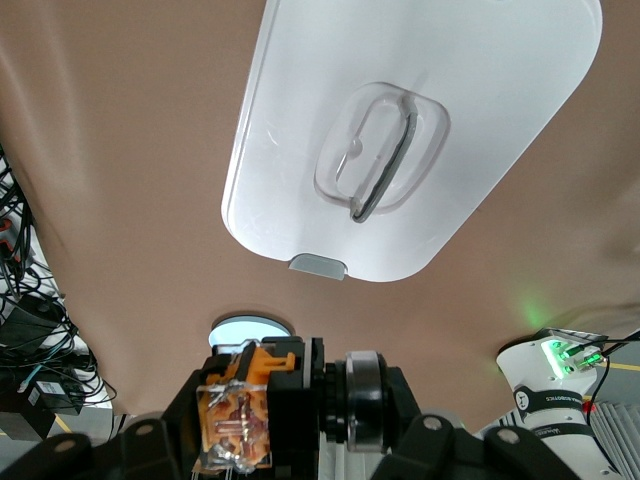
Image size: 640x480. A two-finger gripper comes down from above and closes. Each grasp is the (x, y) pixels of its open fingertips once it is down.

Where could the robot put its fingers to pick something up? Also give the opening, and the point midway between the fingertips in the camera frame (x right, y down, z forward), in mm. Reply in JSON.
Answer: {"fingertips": [[353, 158], [407, 171]], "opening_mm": 49, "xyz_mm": [49, -65, 327]}

